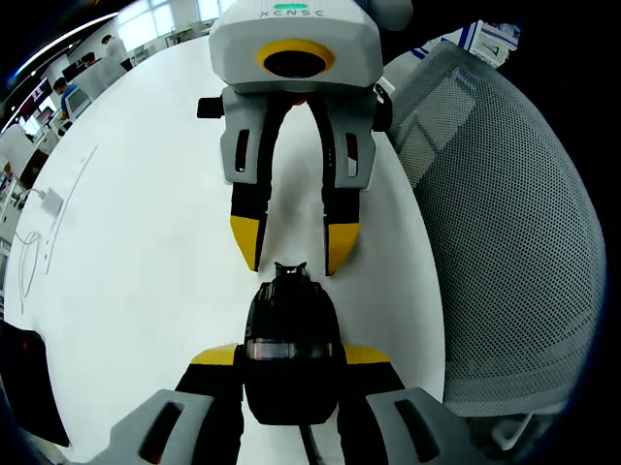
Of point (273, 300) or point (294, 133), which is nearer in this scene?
point (273, 300)

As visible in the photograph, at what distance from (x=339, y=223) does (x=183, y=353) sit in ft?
0.542

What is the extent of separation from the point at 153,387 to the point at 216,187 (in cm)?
21.8

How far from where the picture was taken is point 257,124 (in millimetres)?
105

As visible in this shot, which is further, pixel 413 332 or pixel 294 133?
pixel 294 133

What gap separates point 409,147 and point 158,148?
14.86 inches

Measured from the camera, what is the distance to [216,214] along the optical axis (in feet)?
0.624

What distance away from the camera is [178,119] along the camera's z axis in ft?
0.850

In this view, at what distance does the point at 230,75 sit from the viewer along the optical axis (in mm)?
65

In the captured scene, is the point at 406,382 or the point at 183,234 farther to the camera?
the point at 183,234

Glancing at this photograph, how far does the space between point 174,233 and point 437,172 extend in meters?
0.314

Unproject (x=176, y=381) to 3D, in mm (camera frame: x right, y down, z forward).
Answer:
(-110, 120, 129)

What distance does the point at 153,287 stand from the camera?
159mm

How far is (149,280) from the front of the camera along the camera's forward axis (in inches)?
6.35

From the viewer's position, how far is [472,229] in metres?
0.166

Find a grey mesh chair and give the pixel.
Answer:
(505, 242)

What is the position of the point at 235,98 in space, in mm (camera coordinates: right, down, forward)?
(-39, -88, 96)

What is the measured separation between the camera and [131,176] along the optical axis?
0.211 metres
